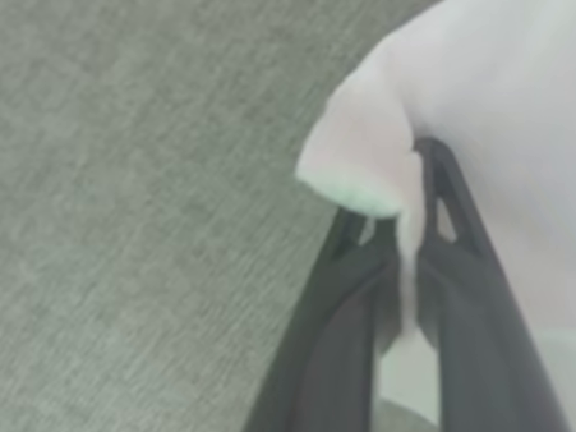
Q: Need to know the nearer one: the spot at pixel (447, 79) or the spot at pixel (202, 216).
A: the spot at pixel (447, 79)
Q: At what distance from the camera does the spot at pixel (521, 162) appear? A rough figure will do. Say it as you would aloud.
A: nine centimetres
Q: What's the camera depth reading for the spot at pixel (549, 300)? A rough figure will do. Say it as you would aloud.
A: ten centimetres
